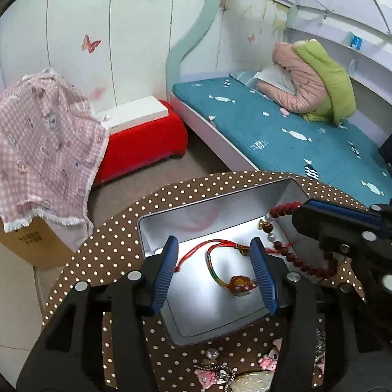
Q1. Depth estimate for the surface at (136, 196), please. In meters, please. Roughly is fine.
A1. 1.10 m

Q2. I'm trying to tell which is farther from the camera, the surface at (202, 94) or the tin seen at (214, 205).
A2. the surface at (202, 94)

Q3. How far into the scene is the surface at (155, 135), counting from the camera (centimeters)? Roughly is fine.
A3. 106 cm

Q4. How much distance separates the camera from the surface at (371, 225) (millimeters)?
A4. 56 mm

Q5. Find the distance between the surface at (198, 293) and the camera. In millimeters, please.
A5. 155 mm

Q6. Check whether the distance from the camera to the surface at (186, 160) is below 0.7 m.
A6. no

